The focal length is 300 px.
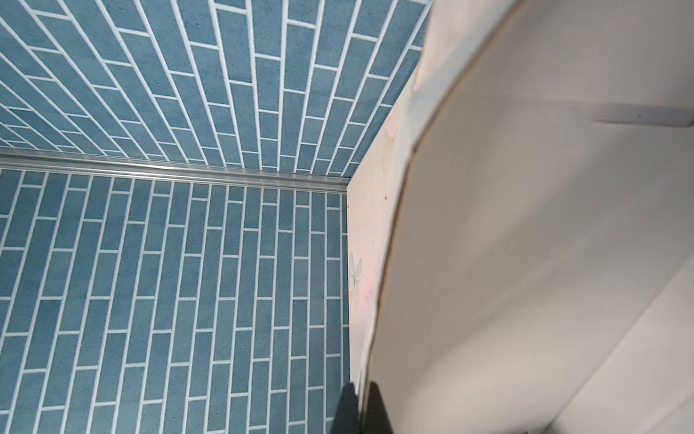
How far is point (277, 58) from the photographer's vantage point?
43.8cm

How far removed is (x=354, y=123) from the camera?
0.589 meters

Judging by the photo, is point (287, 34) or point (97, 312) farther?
point (97, 312)

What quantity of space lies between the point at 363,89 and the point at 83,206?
0.655m

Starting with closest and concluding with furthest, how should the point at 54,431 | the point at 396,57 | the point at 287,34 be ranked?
the point at 287,34, the point at 396,57, the point at 54,431

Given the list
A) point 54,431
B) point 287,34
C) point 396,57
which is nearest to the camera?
point 287,34

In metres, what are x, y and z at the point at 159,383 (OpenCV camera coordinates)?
(-0.384, 0.320, 0.626)

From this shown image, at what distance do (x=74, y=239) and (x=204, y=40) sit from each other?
535 mm

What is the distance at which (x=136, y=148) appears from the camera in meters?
0.670

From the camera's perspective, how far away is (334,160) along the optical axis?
2.397ft

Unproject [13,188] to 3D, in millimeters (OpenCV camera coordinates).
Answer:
(-701, -56, 665)

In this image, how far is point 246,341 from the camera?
68.4cm

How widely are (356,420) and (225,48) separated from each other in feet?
1.527

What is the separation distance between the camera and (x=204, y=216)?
0.738 meters

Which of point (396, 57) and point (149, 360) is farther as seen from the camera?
point (149, 360)

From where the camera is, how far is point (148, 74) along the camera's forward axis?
46.8 centimetres

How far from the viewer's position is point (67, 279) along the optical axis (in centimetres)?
64.1

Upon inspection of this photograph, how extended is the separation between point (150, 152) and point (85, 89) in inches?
7.81

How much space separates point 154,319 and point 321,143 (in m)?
0.500

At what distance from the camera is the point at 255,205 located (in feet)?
2.531

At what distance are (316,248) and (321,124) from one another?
30.8cm

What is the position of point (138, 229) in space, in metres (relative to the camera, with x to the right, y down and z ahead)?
(-0.468, 0.028, 0.696)

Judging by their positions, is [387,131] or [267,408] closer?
[387,131]
